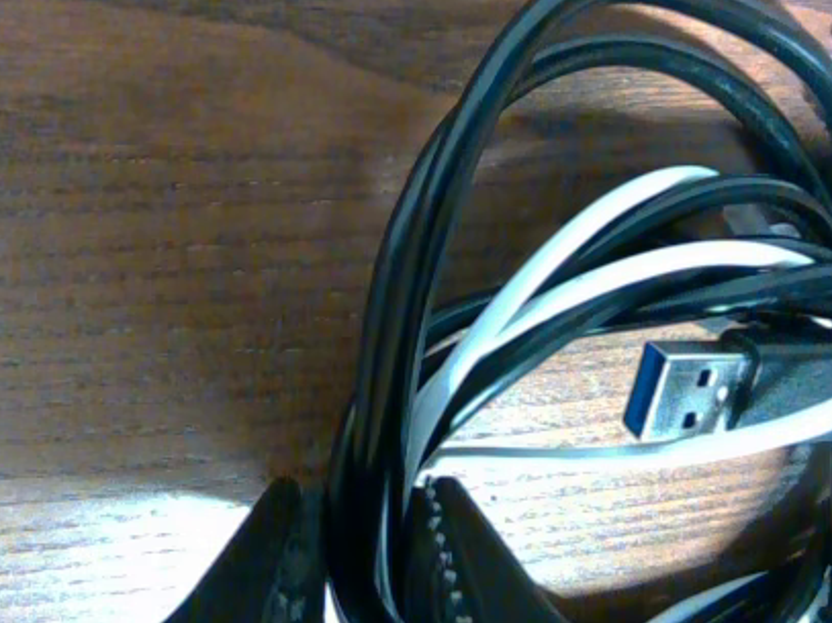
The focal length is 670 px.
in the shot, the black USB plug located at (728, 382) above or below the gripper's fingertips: Above.
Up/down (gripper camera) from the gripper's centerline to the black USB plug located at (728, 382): Up.
